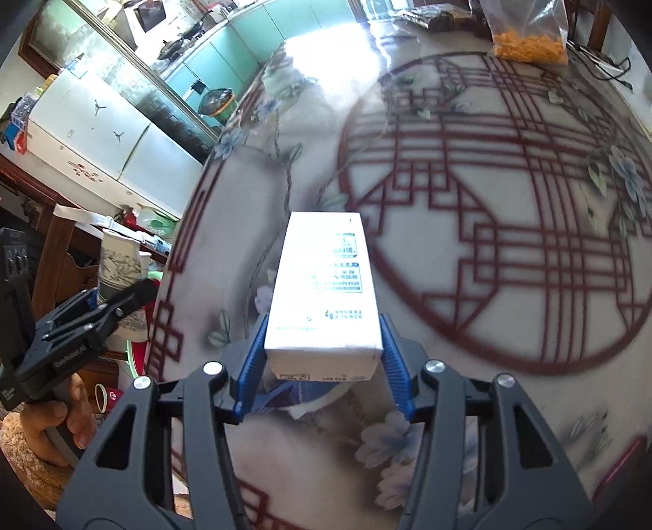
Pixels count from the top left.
- Relative to the camera, is the spot at pixel <500, 195> farther off than the spot at pixel <286, 54>? Return a boolean.
= False
- What's the range from the camera to the spot at pixel <495, 392> (inches)? Roughly is fine.
= 2
- What's the camera depth reading for the spot at pixel <399, 151> (inches)? Roughly is fine.
= 9
- what's the real distance the spot at pixel <495, 392> to the spot at pixel <317, 407>
Answer in inches. Roughly is fine.
= 6
- Distance from camera: which is greater, the spot at pixel <349, 402> or the spot at pixel <198, 204>?
= spot at pixel <198, 204>
- What is the depth value of the spot at pixel <317, 407> (inches)? Roughly is fine.
= 7
- Please determine how far apart the spot at pixel <198, 204> and the spot at pixel <286, 54> are. Answer in inches. Roughly is fine.
= 16
